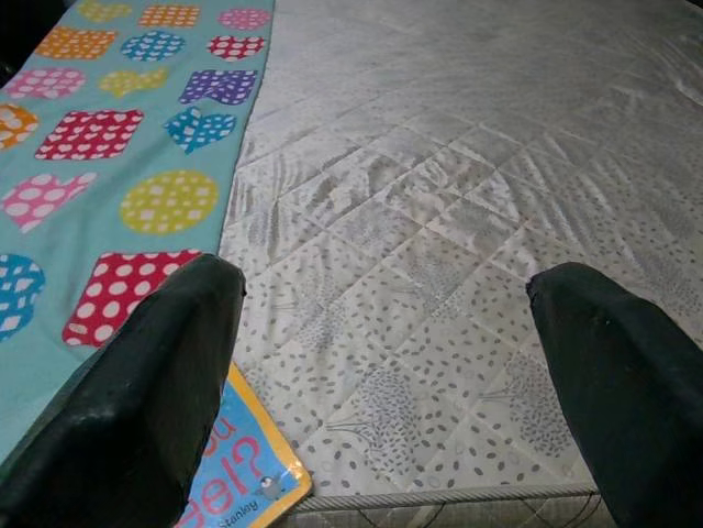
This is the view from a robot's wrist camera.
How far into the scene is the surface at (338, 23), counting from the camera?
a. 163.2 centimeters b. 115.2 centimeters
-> b
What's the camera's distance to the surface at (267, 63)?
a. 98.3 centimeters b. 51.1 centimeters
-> a
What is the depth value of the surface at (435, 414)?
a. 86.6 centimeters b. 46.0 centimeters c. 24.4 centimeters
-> b
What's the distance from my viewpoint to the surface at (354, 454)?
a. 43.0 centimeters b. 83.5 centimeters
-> a
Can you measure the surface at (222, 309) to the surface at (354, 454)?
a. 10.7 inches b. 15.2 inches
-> b
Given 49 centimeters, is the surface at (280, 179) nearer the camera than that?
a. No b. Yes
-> a
